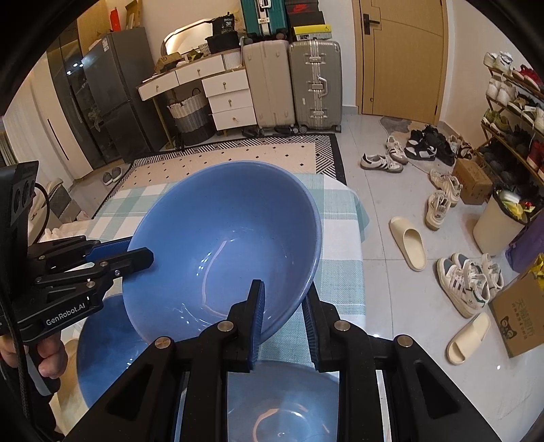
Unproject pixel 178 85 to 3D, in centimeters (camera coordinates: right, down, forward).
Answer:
(-79.4, -115.3, 113.8)

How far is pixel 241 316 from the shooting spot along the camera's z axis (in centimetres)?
8.5

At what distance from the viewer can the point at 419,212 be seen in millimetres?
859

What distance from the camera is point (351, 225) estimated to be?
30.7 cm

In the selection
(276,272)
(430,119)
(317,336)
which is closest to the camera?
(317,336)

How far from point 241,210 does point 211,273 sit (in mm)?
72

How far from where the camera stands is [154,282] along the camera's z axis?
0.159 metres

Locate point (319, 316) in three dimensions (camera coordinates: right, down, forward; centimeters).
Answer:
(1.6, 3.5, 8.5)

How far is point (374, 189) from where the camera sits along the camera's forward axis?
0.988 metres

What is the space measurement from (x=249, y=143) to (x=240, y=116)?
249 mm

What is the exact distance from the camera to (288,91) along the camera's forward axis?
3.973 feet

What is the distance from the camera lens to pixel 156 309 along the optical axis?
0.139 metres

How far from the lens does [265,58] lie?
1006mm

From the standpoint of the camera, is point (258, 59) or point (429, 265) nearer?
point (429, 265)

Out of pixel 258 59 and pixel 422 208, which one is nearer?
pixel 422 208

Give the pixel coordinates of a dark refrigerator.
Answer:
(102,95)

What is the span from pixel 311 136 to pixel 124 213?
1348mm

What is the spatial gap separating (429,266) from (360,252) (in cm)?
64.7
